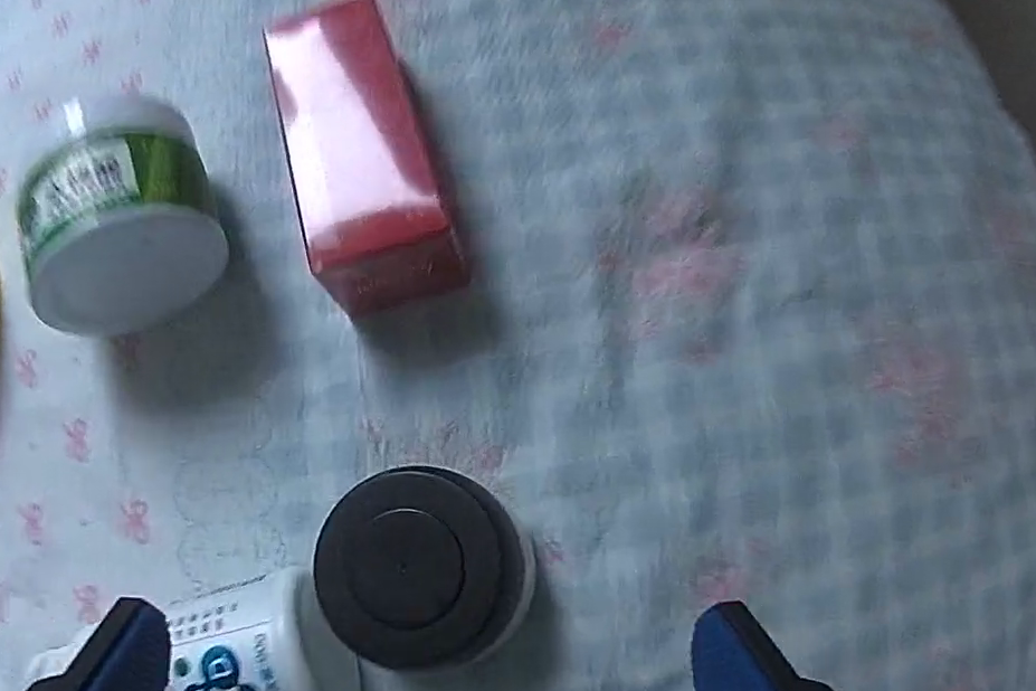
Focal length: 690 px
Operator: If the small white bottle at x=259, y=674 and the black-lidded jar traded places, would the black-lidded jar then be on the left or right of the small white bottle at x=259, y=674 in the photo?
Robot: left
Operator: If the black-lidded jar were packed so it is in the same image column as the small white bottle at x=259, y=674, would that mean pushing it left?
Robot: yes
